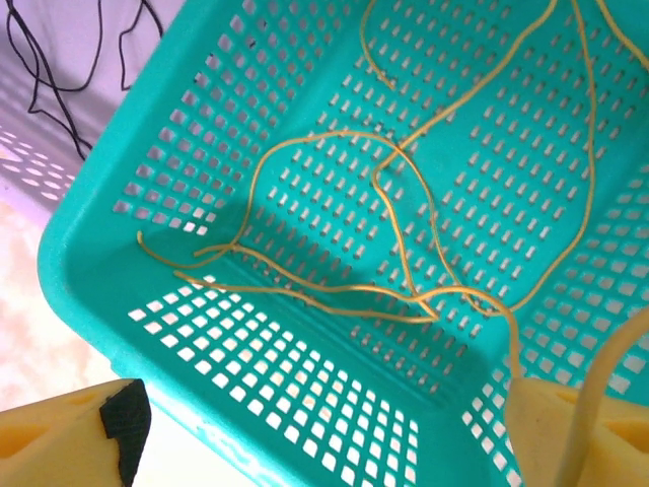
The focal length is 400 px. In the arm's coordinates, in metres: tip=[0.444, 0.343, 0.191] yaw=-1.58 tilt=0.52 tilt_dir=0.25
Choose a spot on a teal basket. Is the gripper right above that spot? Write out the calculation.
Teal basket: pixel (309, 396)
Going straight down, the gripper lands at: (362, 315)
Error right in the picture ≈ -0.026 m
Error up in the picture ≈ -0.038 m
Picture right, in the arm's axes = (cos(yaw), sin(yaw)) = (cos(-1.58), sin(-1.58)) = (-0.009, -1.000)
Picture up, in the arm's axes = (-sin(yaw), cos(yaw)) = (1.000, -0.009)
Move = error right × picture right + error up × picture up = -0.026 × (-0.009, -1.000) + (-0.038) × (1.000, -0.009) = (-0.038, 0.026) m
Target = tip + move = (0.444, 0.343) + (-0.038, 0.026) = (0.406, 0.369) m
Distance to move = √((-0.038)² + 0.026²) = 0.046 m
Lined up (within 0.02 m)? 0.046 ≥ 0.02, so no
